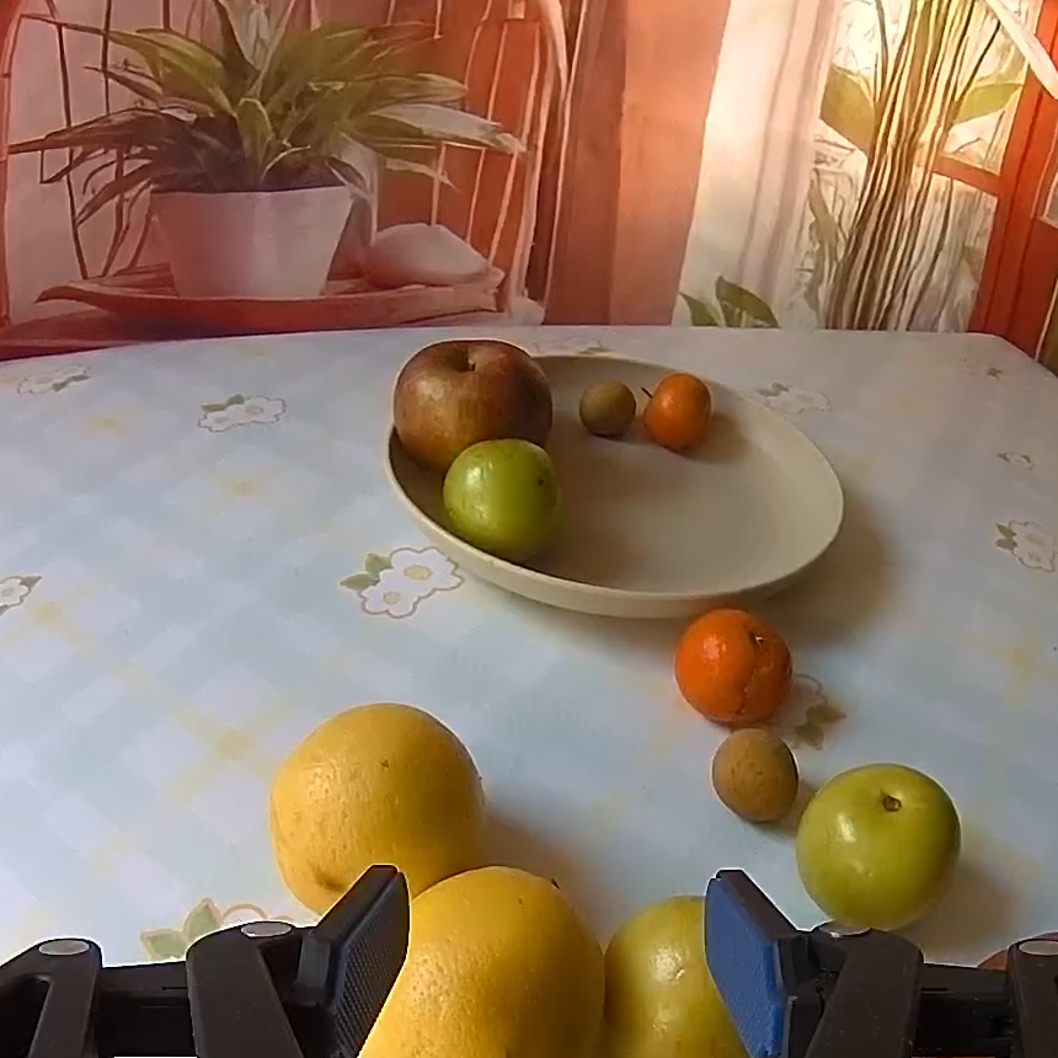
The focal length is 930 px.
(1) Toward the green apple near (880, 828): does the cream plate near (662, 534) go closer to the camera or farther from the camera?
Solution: closer
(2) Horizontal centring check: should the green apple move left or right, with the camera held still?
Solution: left
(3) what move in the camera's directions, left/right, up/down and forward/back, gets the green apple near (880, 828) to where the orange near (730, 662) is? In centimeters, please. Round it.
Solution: 3 centimetres left, 4 centimetres up and 6 centimetres forward
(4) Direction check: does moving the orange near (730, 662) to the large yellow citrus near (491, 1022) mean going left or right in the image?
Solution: left
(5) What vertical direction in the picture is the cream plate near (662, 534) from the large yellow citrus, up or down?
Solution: up
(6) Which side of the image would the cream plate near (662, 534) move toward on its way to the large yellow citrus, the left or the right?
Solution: left
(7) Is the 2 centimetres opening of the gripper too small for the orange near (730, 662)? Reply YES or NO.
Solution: YES
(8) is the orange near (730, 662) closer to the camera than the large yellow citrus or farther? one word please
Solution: farther
